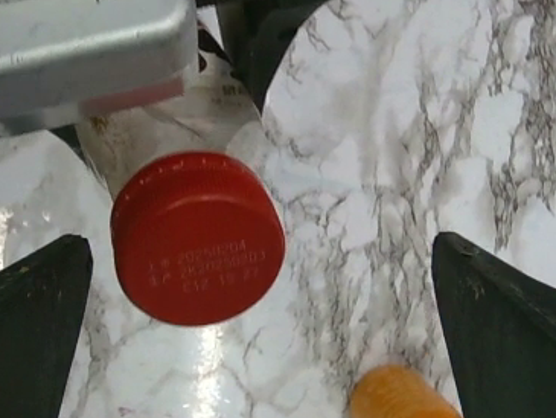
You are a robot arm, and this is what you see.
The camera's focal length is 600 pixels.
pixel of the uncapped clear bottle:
Uncapped clear bottle not visible
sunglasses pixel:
Not in the image
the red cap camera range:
0.13 meters
